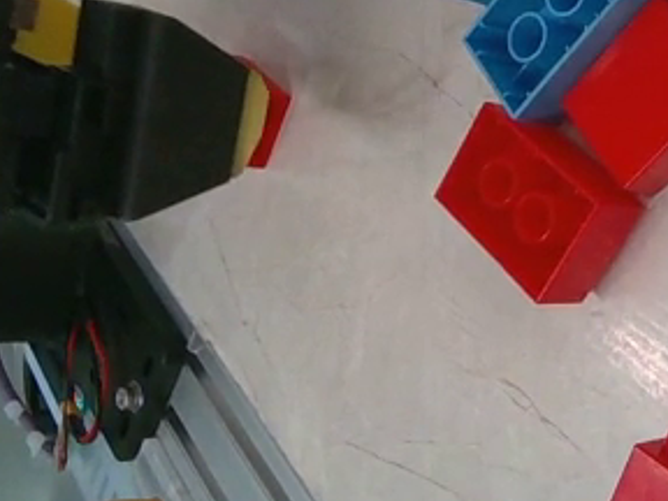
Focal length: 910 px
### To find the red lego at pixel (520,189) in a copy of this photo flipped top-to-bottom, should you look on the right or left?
right

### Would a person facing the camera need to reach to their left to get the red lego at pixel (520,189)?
yes

